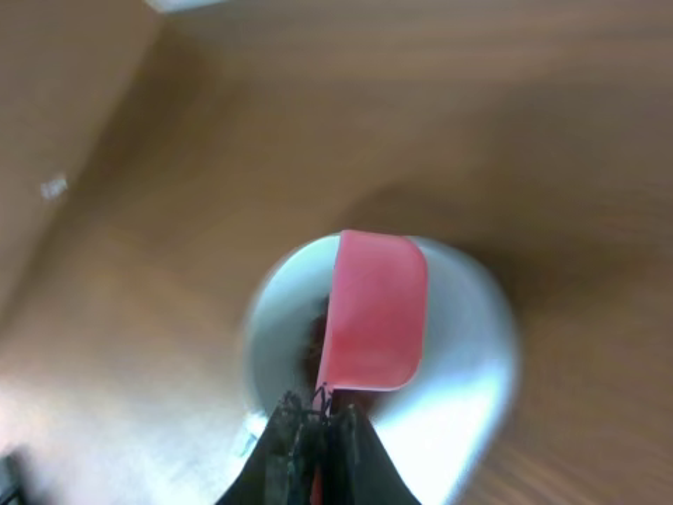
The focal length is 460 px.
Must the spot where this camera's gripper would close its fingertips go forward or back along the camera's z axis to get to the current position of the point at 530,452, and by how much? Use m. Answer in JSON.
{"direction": "forward", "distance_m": 0.153}

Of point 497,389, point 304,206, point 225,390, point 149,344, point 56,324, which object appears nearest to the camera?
point 497,389

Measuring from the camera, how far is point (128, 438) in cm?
46.6

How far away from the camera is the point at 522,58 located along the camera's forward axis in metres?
0.350

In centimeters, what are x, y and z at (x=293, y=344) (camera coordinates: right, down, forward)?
(-2.9, 6.1, 30.5)

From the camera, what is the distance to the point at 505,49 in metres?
0.362

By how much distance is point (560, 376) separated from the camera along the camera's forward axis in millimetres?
253

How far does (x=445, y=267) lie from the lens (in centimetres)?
27.6

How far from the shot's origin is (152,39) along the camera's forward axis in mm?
904

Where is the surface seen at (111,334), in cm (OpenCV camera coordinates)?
(-28.3, 10.3, 56.4)

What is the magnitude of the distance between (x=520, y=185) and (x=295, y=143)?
0.828 feet

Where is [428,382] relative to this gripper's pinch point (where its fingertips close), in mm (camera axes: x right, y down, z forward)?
(53, 38, 162)

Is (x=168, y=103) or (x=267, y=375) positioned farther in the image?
(x=168, y=103)

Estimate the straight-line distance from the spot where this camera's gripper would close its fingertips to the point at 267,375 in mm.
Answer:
198

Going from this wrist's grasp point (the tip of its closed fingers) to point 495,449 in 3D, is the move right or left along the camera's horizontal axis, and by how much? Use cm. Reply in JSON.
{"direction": "right", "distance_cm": 9.2}

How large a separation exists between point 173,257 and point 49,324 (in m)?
0.304

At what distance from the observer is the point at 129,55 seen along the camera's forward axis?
88.6 centimetres

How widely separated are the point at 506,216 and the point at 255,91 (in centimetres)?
38.9

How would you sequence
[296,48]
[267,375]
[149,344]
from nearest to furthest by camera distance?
[267,375] → [149,344] → [296,48]

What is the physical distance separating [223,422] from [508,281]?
0.265m

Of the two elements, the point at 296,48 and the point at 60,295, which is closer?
the point at 296,48

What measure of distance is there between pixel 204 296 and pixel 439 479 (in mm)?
312

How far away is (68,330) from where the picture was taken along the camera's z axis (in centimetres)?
64.4

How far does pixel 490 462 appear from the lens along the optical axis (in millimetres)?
258

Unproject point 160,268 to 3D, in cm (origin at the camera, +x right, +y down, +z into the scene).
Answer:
(-21.6, 2.0, 55.4)

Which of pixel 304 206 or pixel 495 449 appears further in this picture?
pixel 304 206

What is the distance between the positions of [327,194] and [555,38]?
219 mm
